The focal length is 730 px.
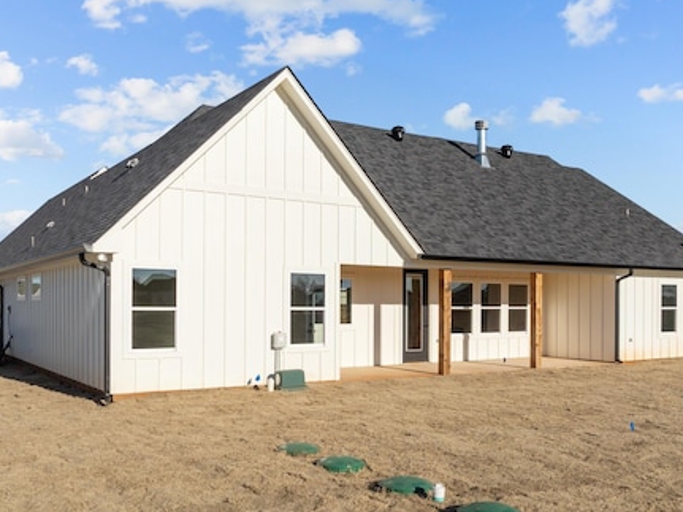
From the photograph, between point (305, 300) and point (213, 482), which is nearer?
point (213, 482)

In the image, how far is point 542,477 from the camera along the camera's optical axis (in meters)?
7.46

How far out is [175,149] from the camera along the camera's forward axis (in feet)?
50.8

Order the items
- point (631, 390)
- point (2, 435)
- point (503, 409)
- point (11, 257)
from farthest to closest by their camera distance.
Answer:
point (11, 257) → point (631, 390) → point (503, 409) → point (2, 435)

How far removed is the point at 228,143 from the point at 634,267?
470 inches

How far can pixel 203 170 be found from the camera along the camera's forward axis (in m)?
13.8

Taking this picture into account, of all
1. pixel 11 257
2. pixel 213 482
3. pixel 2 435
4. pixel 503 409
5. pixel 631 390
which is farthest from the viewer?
pixel 11 257

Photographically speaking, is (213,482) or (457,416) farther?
(457,416)

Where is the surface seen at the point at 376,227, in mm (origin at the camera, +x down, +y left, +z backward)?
(-628, -772, -15977)

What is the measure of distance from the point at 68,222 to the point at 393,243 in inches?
317

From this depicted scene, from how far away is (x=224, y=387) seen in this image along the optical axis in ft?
45.6

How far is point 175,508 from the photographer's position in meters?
6.50

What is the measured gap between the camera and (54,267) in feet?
53.6

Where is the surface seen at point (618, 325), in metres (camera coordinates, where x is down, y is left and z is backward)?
(1.92, -7.65, -19.73)

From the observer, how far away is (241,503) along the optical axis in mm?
6635

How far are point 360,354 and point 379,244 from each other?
343 centimetres

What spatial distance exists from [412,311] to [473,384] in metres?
3.91

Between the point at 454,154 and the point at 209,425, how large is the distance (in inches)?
569

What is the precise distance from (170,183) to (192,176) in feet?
1.61

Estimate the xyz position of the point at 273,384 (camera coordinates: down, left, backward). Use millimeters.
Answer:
(2482, 1314, -14039)

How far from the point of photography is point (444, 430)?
10178 mm

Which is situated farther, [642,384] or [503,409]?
[642,384]

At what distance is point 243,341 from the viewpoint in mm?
14158
